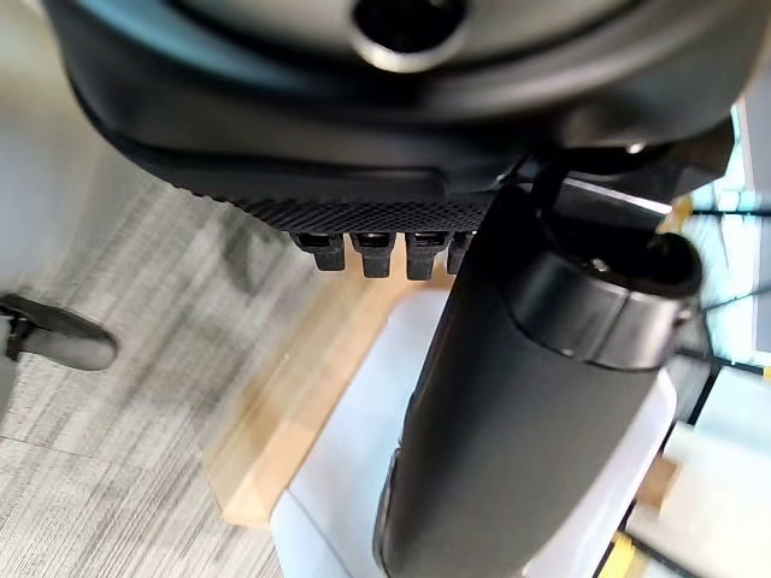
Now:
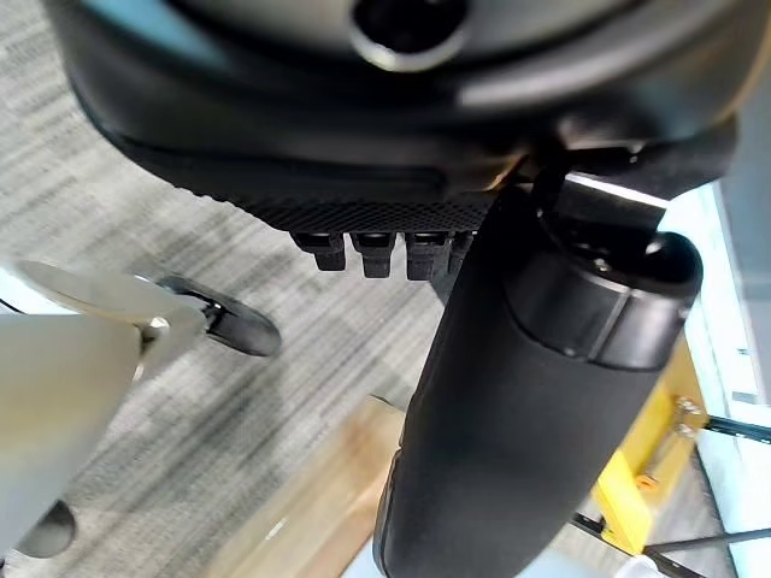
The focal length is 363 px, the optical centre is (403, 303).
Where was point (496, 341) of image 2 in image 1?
on the gripper
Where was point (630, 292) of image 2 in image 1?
on the gripper
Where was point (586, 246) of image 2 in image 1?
on the gripper
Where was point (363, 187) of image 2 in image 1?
on the gripper
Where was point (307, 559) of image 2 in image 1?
[305, 344]
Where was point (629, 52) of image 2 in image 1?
on the gripper
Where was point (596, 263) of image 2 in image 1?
on the gripper
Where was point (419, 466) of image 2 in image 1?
on the gripper
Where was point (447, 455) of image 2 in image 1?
on the gripper
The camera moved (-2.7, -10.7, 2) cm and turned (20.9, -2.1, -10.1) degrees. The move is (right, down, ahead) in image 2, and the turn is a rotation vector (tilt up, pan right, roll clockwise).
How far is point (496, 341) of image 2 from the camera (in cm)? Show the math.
Match in image 1: it moves with the camera, so can't triangulate
Depth by eye: about 5.7 cm
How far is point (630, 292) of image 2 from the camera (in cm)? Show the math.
Match in image 1: it moves with the camera, so can't triangulate
Depth by eye: about 4.9 cm
